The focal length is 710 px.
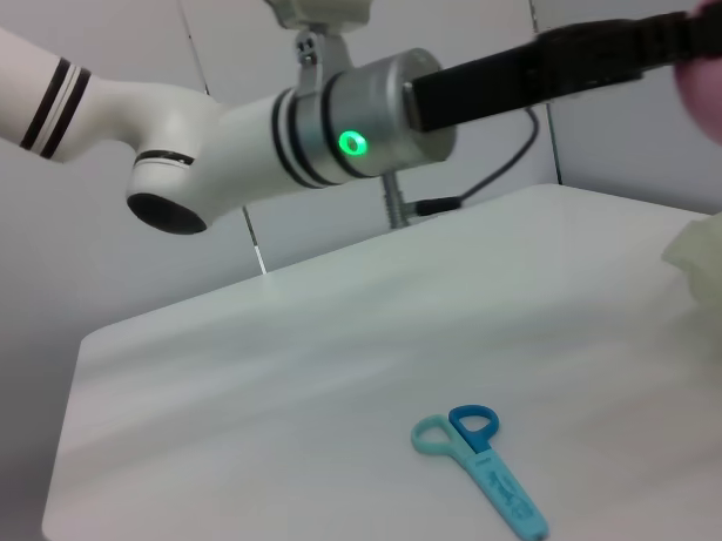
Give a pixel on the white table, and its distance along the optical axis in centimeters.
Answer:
(279,378), 55.8 centimeters

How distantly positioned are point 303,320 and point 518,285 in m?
0.200

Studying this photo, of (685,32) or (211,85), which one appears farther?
(211,85)

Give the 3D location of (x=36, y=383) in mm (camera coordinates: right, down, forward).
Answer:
(-372, 130, 829)

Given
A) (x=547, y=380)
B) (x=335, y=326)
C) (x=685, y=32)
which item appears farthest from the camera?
(x=335, y=326)

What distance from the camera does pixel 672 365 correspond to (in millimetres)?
435

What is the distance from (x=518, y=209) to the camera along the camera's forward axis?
0.838 metres

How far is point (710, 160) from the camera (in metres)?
0.662

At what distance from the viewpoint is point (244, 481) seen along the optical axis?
434mm

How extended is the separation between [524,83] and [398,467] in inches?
8.66

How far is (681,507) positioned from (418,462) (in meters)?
0.139

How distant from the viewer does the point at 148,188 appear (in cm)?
45.2

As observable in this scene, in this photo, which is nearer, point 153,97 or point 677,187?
point 153,97

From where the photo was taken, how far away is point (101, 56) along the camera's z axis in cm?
76.1

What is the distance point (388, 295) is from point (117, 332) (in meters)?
0.305

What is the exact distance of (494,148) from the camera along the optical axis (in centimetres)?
89.8

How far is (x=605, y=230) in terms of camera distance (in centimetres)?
69.4

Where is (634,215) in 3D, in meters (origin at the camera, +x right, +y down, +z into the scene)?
(0.276, -0.056, 0.718)
